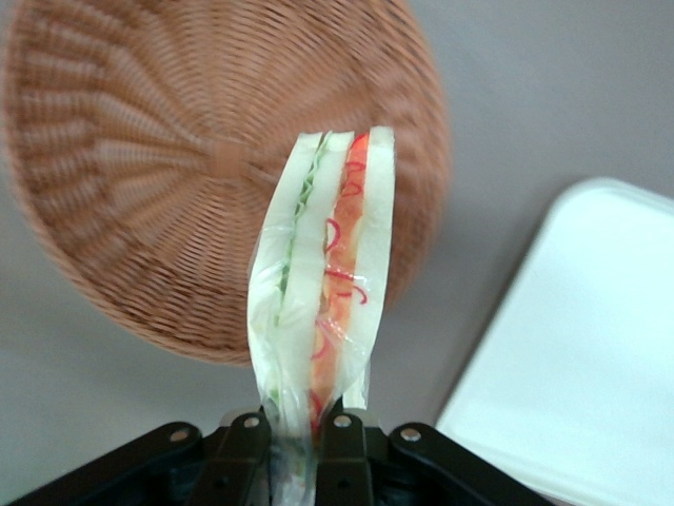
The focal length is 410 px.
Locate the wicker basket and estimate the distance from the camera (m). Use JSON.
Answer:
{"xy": [158, 169], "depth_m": 0.309}

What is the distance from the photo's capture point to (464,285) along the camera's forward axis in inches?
12.79

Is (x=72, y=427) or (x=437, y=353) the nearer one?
(x=437, y=353)

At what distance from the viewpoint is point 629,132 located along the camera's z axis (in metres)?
0.276

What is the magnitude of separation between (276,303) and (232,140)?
0.648 feet

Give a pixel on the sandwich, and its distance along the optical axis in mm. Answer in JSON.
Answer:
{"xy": [321, 274], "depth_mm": 139}

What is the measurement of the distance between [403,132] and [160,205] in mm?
194

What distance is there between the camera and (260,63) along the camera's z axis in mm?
275

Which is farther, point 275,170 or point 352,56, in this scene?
point 275,170

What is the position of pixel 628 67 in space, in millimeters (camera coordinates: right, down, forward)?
(188, -124, 265)

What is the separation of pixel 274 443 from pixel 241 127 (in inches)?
9.08

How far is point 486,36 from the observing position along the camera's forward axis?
0.267m

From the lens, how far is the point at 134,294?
317mm

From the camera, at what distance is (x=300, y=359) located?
13.0 cm

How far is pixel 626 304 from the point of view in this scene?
0.314 metres

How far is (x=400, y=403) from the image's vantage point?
0.369 m

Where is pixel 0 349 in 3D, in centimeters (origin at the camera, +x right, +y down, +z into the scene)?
(-33.2, 8.9, 39.8)

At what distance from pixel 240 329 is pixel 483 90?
0.816 feet
